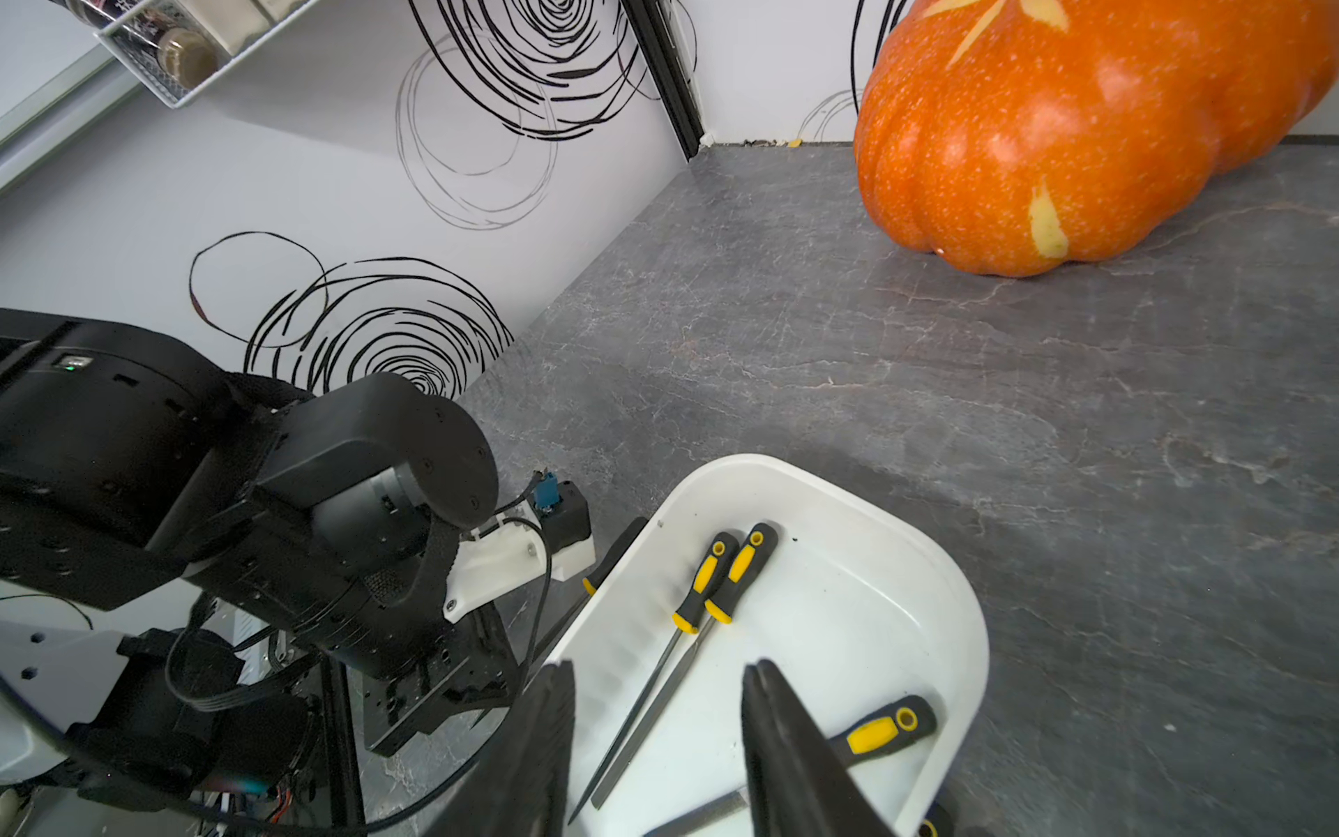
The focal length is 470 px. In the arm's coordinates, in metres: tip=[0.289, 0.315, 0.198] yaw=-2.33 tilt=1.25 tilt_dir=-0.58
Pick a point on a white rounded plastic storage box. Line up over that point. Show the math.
White rounded plastic storage box: pixel (858, 608)
Where the gripper would land: (845, 797)
Error right in the image ≈ 0.026 m
Error up in the image ≈ 0.076 m
Image right, in the arm's axes = (cos(yaw), sin(yaw)) = (cos(-2.33), sin(-2.33)) = (-0.688, -0.725)
Image up, in the arm's axes = (-sin(yaw), cos(yaw)) = (0.725, -0.688)
Move = error right · image right + error up · image up = 0.026 · (-0.688, -0.725) + 0.076 · (0.725, -0.688) = (0.037, -0.071) m
New position = tip + move = (0.289, 0.315) + (0.037, -0.071) = (0.326, 0.244) m
Distance to move = √(0.037² + (-0.071)²) = 0.080 m
Already lined up (within 0.02 m)? 0.080 ≥ 0.02, so no
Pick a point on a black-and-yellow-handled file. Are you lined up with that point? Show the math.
Black-and-yellow-handled file: pixel (760, 545)
Where the gripper would land: (845, 797)
Error right in the image ≈ -0.018 m
Error up in the image ≈ 0.113 m
Image right, in the arm's axes = (cos(yaw), sin(yaw)) = (cos(-2.33), sin(-2.33)) = (-0.688, -0.725)
Image up, in the arm's axes = (-sin(yaw), cos(yaw)) = (0.725, -0.688)
Move = error right · image right + error up · image up = -0.018 · (-0.688, -0.725) + 0.113 · (0.725, -0.688) = (0.094, -0.065) m
New position = tip + move = (0.289, 0.315) + (0.094, -0.065) = (0.383, 0.250) m
Distance to move = √(0.094² + (-0.065)²) = 0.114 m
Lined up (within 0.02 m)? 0.114 ≥ 0.02, so no
